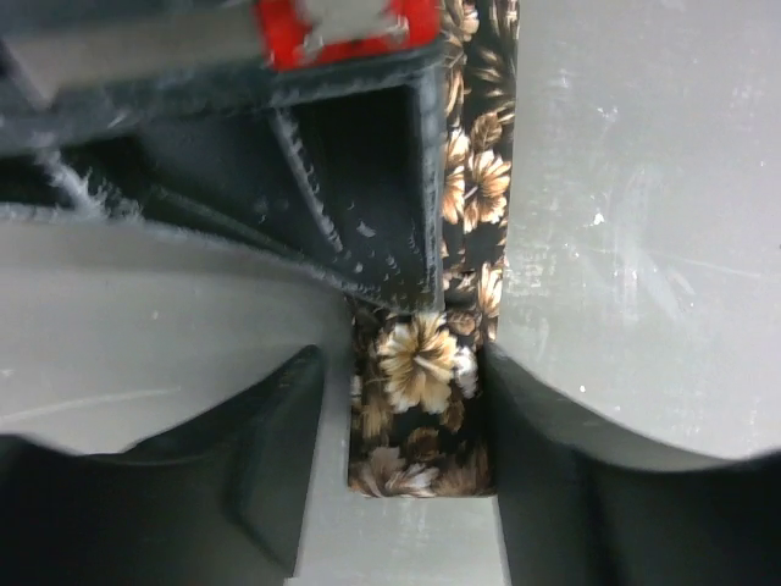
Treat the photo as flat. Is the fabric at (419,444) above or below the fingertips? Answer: below
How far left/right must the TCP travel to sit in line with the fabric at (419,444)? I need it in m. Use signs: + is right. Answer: 0.005
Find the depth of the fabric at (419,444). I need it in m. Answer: 0.129
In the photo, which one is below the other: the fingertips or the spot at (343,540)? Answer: the spot at (343,540)
